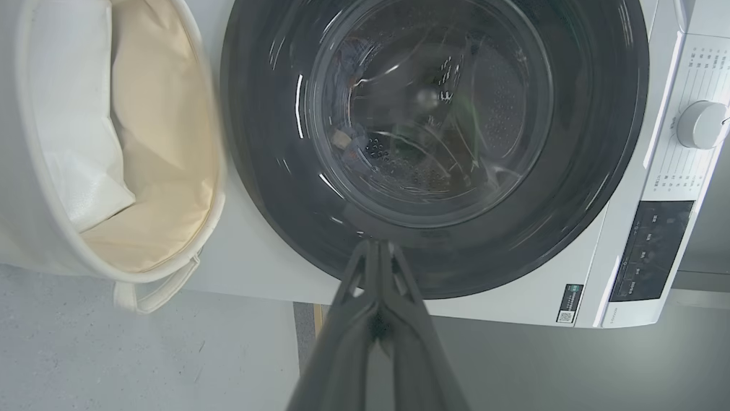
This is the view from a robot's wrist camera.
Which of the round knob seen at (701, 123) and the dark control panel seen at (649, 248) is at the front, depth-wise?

the round knob

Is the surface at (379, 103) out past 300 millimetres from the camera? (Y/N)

Y

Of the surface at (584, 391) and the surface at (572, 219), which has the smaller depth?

the surface at (572, 219)

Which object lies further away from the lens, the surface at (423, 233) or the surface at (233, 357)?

the surface at (233, 357)

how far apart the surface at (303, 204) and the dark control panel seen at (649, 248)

467 millimetres

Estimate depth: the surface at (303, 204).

471 millimetres

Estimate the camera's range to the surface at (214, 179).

480 millimetres

